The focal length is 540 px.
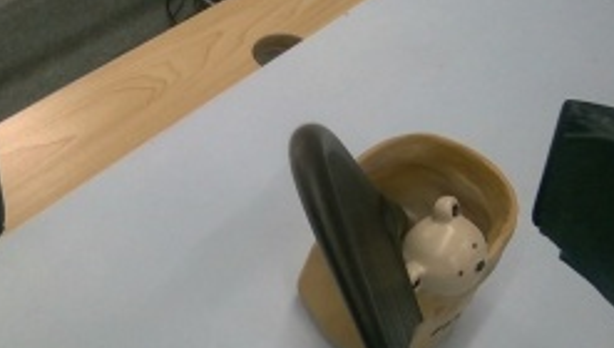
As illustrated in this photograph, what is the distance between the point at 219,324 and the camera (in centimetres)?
26.1

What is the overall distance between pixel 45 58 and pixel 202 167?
118.4cm

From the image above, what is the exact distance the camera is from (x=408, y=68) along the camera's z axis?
403 millimetres

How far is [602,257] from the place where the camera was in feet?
0.266

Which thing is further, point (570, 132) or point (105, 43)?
point (105, 43)

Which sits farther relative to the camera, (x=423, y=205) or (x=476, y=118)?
(x=476, y=118)

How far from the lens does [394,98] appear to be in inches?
14.98

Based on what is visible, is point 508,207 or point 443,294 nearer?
point 443,294

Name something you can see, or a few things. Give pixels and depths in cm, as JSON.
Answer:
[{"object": "lid", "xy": [354, 254], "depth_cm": 8.8}, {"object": "figurine", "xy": [443, 244], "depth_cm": 18.7}]

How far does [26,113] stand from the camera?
35.7 cm

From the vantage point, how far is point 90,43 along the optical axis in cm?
135.4

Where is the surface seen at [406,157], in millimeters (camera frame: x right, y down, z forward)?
(44, -7, 254)

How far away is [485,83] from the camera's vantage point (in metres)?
0.402

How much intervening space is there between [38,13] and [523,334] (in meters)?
1.506

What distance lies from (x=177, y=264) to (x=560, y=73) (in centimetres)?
31.3

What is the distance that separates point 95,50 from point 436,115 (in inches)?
46.77

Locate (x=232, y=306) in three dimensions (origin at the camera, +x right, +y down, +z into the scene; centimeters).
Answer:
(-3.8, 6.7, 26.8)

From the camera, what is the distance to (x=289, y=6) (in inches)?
18.56
